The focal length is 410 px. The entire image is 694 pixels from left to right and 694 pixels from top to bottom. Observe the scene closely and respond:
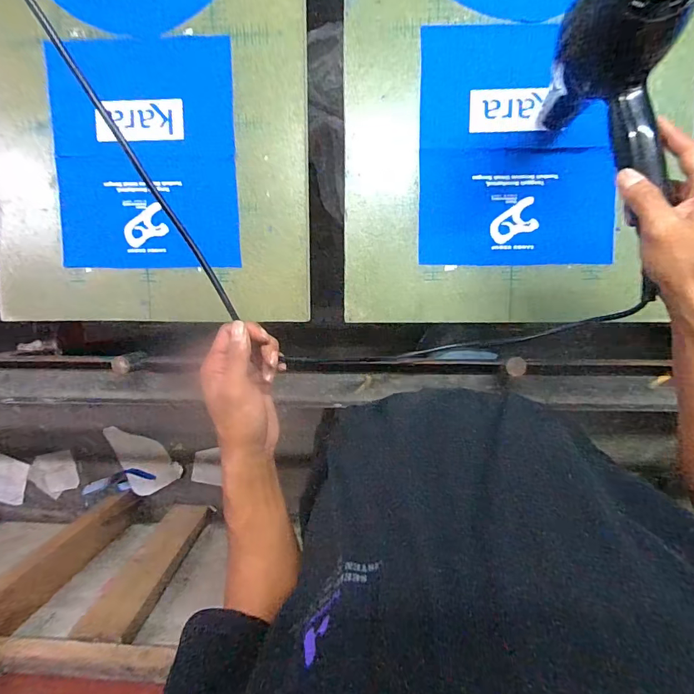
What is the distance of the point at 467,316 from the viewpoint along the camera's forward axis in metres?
0.560

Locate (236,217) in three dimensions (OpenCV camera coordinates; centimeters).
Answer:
(-15.2, -17.8, 55.9)

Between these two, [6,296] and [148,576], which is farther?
[148,576]

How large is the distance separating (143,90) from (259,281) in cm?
30.6

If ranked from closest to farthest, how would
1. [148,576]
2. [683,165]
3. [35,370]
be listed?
[683,165] → [35,370] → [148,576]

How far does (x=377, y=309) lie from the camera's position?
1.844ft

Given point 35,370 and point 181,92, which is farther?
point 35,370

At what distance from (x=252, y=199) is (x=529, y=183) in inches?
14.48

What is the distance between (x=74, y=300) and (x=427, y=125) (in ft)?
1.808

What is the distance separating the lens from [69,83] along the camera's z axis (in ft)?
1.835

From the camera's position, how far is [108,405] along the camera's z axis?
1412 millimetres

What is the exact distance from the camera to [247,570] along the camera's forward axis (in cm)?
36.4

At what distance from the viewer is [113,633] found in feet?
2.930

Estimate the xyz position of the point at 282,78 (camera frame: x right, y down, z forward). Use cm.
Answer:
(-8.6, -35.5, 53.8)

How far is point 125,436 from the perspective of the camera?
141.9 centimetres

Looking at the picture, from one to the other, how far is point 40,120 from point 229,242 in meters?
0.315

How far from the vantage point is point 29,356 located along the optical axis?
25.99 inches

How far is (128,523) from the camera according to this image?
1.333 metres

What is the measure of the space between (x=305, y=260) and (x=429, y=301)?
181 millimetres

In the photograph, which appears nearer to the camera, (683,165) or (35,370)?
(683,165)

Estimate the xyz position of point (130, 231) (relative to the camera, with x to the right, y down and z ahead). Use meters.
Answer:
(-0.303, -0.161, 0.570)

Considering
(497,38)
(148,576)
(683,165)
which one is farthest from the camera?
(148,576)

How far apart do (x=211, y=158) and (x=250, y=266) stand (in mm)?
154
